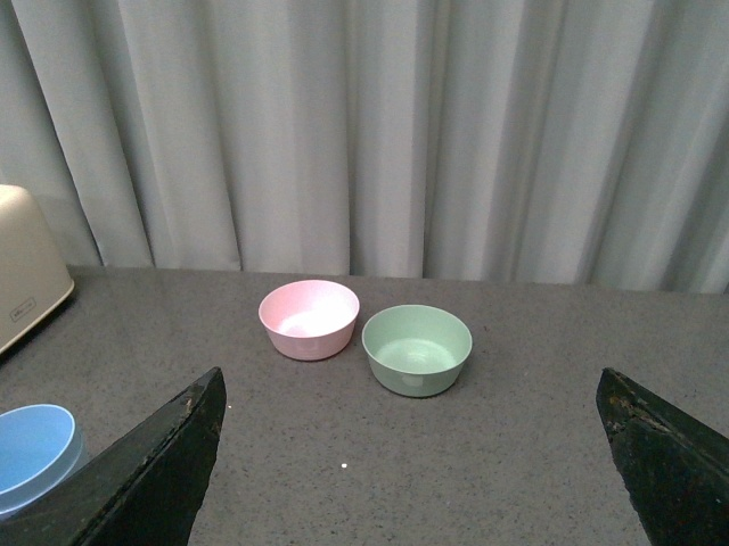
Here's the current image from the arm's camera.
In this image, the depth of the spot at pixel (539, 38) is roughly 0.552 metres.
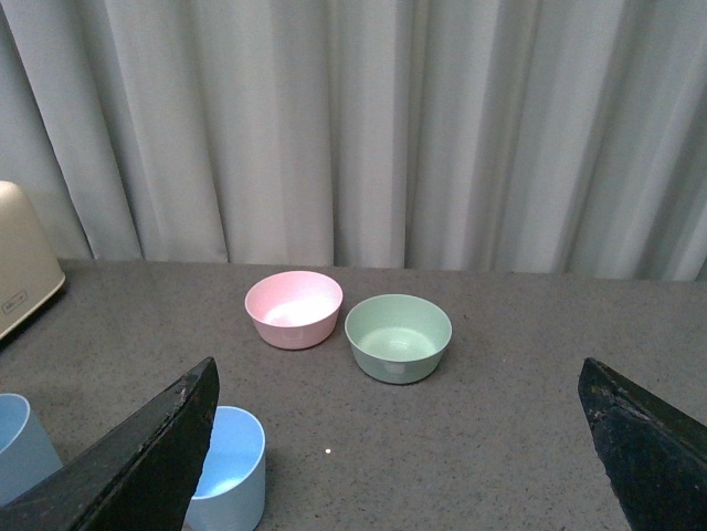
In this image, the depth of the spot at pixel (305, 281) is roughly 0.603 metres.
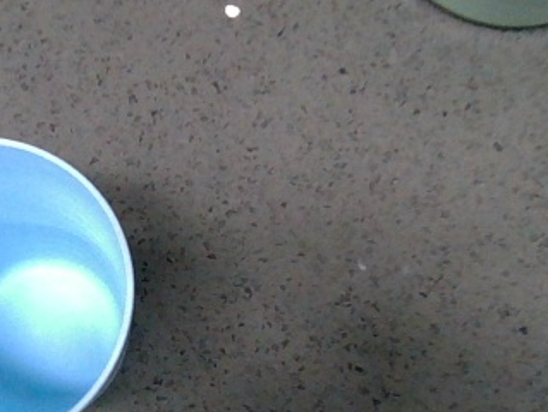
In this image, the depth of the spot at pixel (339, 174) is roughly 0.256 metres.
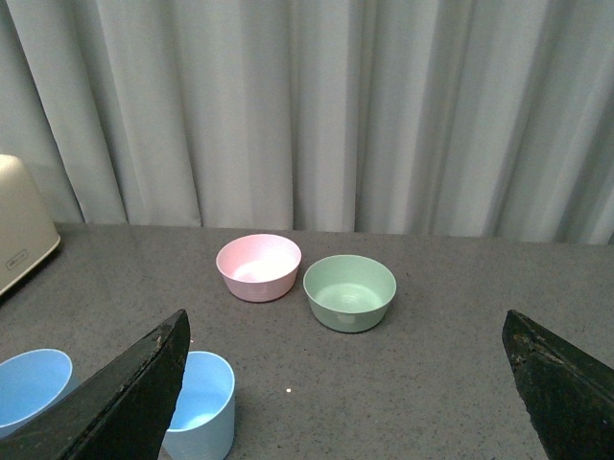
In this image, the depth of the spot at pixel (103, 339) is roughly 0.474 metres.
